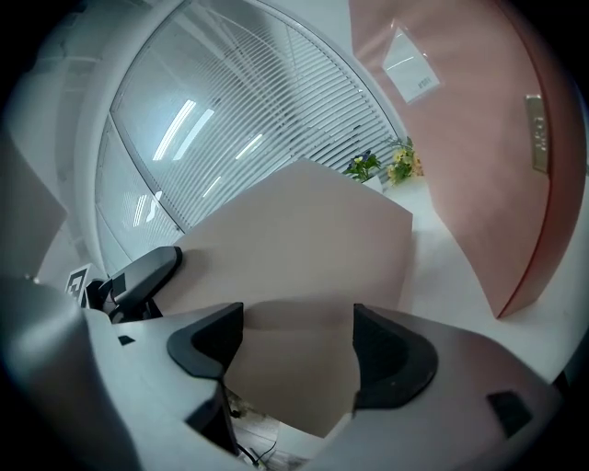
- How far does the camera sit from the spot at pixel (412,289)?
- ~0.149 m
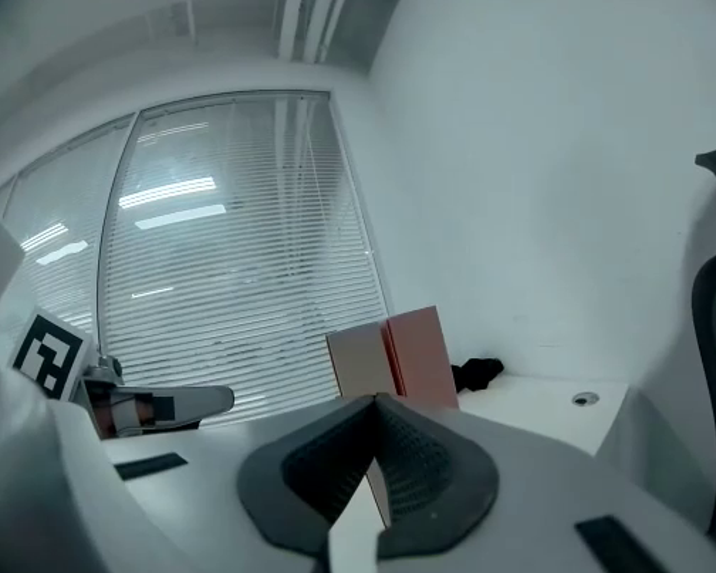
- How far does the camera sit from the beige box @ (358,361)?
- ~0.217 m
